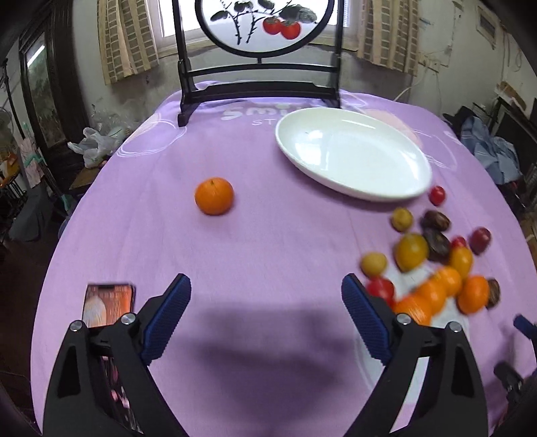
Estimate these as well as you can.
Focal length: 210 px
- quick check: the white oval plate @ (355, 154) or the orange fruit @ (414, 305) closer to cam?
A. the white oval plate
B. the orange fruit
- B
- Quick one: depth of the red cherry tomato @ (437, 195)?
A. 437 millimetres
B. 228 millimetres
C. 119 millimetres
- B
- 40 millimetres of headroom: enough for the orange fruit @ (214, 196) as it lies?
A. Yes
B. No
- A
